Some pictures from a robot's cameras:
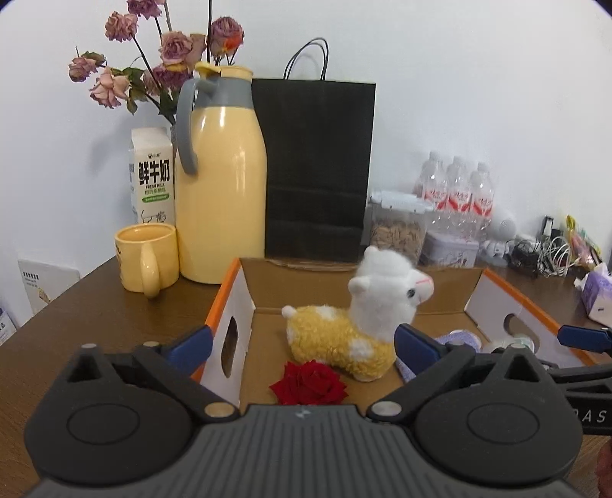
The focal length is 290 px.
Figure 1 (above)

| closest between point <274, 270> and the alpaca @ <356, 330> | the alpaca @ <356, 330> |
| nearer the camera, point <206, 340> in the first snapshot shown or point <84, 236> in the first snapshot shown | point <206, 340> in the first snapshot shown |
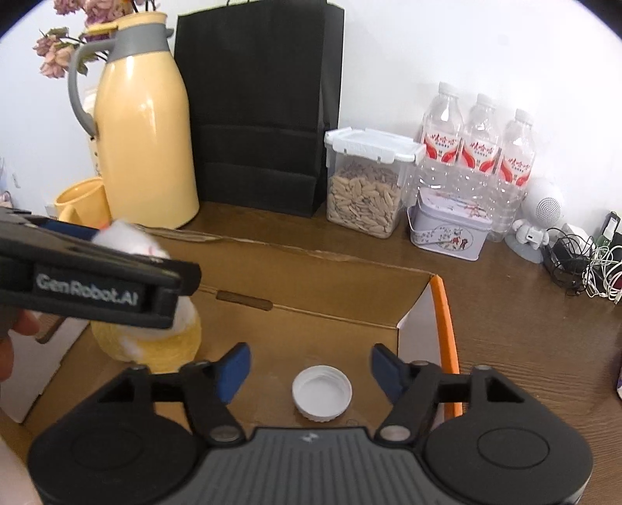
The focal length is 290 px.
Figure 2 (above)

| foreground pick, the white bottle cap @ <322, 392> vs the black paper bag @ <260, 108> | the white bottle cap |
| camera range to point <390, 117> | 39.5 centimeters |
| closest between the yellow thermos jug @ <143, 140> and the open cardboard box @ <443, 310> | the open cardboard box |
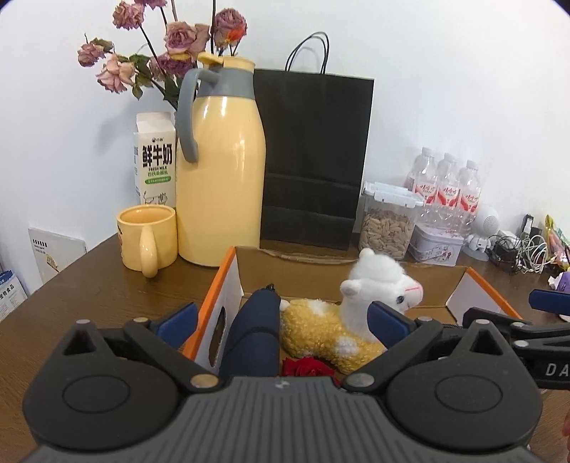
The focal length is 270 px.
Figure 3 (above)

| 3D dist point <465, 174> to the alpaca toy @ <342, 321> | 52.7 centimeters |
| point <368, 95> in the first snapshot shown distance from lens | 41.9 centimeters |
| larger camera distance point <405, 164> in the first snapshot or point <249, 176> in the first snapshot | point <405, 164> in the first snapshot |
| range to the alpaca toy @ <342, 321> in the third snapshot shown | 21.2 centimeters |
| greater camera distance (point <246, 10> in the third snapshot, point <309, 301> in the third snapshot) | point <246, 10> in the third snapshot |
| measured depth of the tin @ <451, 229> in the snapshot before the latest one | 34.3 centimeters |
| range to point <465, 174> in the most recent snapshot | 50.8 centimeters |
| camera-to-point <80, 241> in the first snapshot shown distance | 66.1 centimeters |
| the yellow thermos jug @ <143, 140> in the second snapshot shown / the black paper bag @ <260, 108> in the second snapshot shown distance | 16.1 centimeters |
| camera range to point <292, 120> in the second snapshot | 33.6 centimeters |
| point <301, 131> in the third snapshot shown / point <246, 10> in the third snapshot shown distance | 35.4 centimeters |
